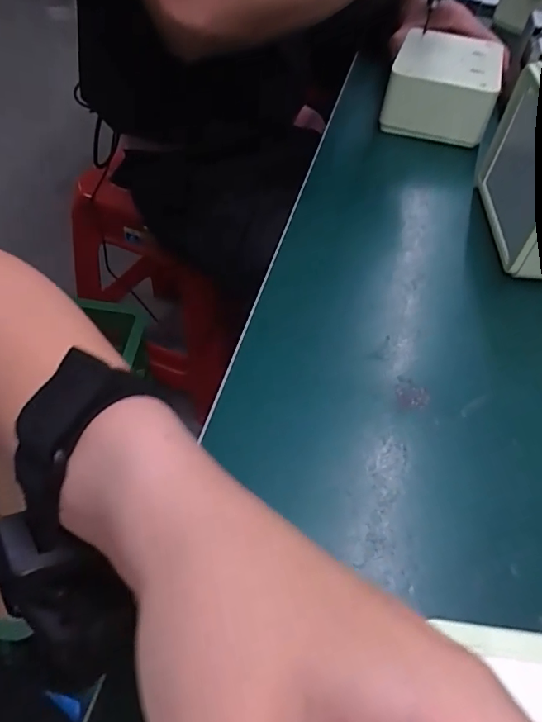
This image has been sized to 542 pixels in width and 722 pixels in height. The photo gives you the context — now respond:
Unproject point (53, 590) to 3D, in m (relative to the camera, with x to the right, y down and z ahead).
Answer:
(-0.072, 0.076, 0.166)

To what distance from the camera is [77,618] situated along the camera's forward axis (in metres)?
0.167

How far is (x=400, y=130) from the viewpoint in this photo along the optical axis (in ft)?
1.687

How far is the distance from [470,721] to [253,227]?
25.73 inches

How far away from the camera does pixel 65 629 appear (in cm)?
16.7

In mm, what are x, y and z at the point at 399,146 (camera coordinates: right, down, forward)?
(133, -223, 521)

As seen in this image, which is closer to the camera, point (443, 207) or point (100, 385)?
point (100, 385)

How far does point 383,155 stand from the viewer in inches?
20.75

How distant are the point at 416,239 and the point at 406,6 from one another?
12.36 inches

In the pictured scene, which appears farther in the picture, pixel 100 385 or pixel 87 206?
pixel 87 206

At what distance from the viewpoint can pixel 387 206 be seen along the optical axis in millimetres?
535

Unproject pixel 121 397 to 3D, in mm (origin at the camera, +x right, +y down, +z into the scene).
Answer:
(-48, 12, 162)

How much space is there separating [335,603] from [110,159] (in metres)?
0.820

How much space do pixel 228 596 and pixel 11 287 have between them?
188 mm

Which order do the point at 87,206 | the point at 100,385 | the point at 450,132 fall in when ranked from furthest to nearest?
the point at 87,206, the point at 450,132, the point at 100,385

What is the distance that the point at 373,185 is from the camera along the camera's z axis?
0.528 metres

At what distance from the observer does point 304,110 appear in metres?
0.766

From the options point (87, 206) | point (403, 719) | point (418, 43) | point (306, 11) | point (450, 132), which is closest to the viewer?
point (403, 719)

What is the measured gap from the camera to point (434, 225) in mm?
532

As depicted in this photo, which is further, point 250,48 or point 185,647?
point 250,48

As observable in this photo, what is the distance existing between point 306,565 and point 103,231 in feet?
2.842

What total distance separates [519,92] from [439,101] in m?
0.090

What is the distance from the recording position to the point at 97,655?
0.549ft
